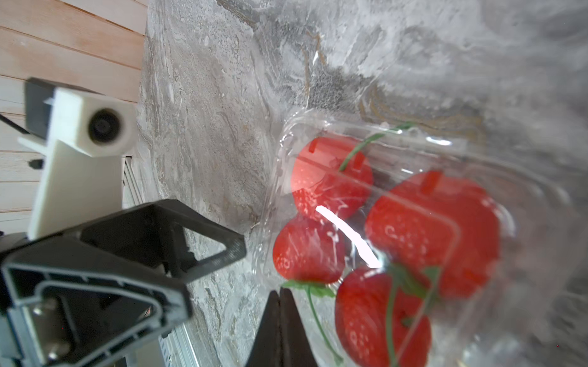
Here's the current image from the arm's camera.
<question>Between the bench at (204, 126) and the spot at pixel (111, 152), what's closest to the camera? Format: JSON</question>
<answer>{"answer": "spot at pixel (111, 152)"}</answer>
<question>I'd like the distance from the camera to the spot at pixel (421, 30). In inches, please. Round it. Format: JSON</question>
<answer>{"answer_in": 4}</answer>
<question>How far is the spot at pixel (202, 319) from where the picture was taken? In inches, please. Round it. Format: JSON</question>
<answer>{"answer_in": 10}</answer>
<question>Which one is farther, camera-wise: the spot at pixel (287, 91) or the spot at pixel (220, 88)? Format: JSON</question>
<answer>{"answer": "spot at pixel (220, 88)"}</answer>
